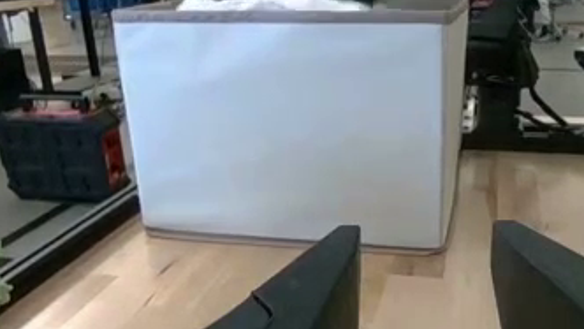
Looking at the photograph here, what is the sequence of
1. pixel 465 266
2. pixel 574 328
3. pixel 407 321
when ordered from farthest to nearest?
pixel 465 266, pixel 407 321, pixel 574 328

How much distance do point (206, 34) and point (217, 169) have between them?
12.4 centimetres

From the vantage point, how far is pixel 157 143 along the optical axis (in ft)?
1.790

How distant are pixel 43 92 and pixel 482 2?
3622 millimetres

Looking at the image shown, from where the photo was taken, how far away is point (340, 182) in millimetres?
500

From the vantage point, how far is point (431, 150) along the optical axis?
0.465 meters

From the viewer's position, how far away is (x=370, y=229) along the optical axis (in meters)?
0.510

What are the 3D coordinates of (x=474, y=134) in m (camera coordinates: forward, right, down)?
(0.738, 0.245, -0.040)

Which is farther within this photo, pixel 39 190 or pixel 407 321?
pixel 39 190

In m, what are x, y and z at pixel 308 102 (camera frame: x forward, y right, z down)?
(0.478, 0.016, -0.052)

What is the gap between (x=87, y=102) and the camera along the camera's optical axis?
126.83 inches

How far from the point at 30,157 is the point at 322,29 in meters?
2.886

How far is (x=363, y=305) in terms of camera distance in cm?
43.4

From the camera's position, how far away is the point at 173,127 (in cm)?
53.2

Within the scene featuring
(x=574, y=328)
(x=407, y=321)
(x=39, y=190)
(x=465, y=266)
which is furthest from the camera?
(x=39, y=190)

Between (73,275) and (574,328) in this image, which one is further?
(73,275)

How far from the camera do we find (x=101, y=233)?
22.88 inches

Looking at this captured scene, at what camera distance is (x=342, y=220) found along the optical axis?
51.4 centimetres

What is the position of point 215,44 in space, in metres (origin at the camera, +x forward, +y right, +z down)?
(0.484, -0.061, -0.099)

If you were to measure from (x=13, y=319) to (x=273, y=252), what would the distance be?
0.204 m

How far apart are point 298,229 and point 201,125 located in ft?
0.419

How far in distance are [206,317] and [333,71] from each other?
0.697 ft
